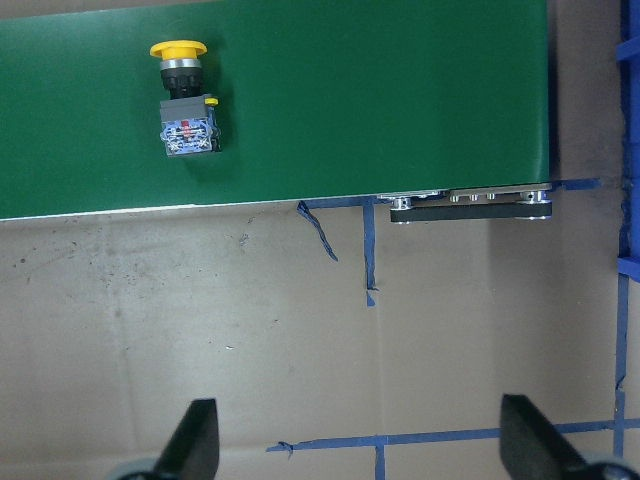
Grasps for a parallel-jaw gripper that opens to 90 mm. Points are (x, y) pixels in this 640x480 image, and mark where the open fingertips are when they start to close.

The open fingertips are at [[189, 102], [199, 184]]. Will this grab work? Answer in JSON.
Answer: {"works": false, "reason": "finger_hits_object"}

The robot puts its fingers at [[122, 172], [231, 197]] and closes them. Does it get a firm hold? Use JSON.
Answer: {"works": false, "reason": "misses"}

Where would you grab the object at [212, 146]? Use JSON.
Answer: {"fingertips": [[150, 106], [232, 94]]}

